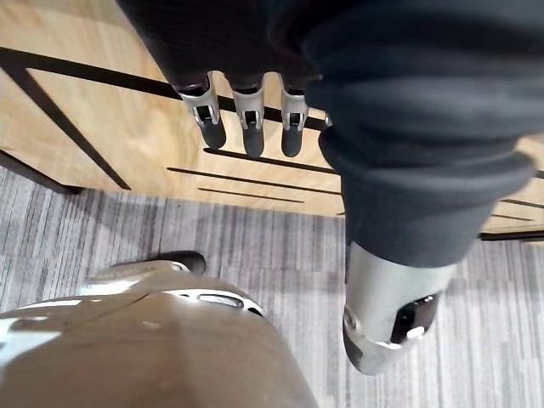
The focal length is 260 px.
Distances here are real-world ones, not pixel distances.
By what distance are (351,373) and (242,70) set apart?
2.807 ft

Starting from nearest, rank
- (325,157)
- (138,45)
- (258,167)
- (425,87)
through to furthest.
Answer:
(425,87), (325,157), (138,45), (258,167)

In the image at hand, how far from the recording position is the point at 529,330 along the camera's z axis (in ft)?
3.074

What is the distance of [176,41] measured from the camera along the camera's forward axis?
0.290ft

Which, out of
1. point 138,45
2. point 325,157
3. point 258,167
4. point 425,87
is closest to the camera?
point 425,87

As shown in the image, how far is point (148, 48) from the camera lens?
98mm

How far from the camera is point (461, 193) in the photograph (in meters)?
0.062

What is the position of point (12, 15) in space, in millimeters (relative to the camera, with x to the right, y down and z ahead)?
(-166, -122, 154)

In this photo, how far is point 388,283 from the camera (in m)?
0.087

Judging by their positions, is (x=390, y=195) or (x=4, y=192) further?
(x=4, y=192)

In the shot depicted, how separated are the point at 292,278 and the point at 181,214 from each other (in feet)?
1.134

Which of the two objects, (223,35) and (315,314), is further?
(315,314)

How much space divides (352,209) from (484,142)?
3.7 centimetres

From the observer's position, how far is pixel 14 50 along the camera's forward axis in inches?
7.07

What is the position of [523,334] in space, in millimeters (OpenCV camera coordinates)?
(888, 446, 927)

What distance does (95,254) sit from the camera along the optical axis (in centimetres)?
60.4

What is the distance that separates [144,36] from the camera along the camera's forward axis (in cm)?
9.0

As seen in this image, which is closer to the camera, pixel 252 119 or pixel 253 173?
pixel 252 119

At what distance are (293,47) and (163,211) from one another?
65.7 centimetres

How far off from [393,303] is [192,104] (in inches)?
5.61

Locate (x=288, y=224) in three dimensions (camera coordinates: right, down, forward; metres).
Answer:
(0.027, 0.037, 0.743)

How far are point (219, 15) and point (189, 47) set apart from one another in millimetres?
21

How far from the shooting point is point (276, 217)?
2.418ft
